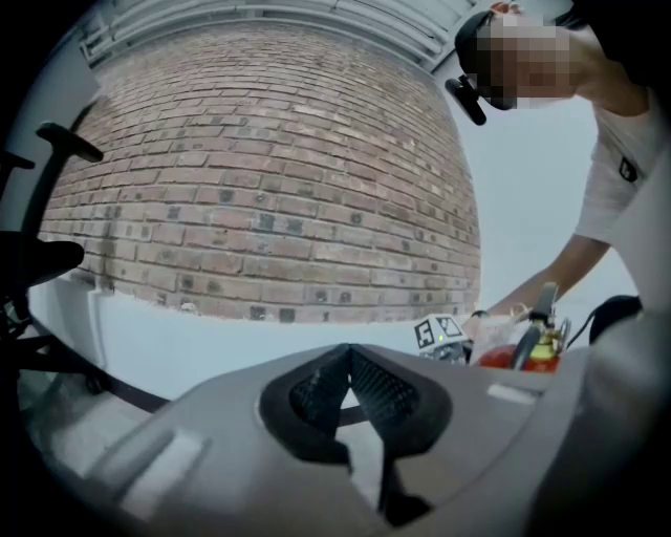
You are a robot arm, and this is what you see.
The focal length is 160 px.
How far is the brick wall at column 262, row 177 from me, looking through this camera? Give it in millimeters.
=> 373 millimeters
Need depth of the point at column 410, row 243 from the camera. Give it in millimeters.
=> 521 millimeters
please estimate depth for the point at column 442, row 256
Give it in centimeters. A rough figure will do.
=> 58 centimeters
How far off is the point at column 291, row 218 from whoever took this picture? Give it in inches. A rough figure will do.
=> 16 inches
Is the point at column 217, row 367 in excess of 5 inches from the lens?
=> Yes
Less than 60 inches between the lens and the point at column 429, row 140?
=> Yes
